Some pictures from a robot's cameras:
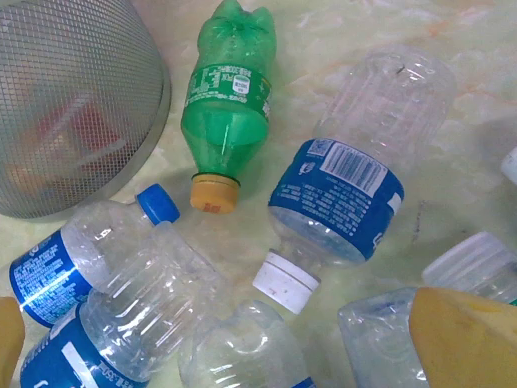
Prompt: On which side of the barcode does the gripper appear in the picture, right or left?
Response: Left

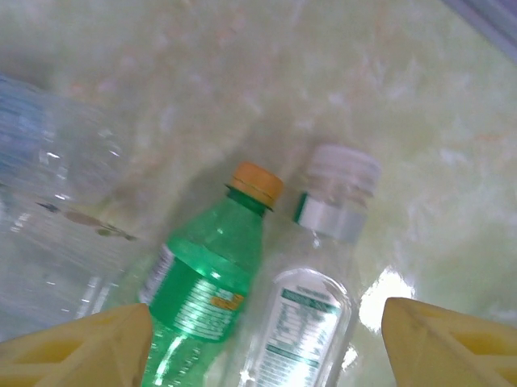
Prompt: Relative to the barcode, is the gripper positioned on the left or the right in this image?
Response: Right

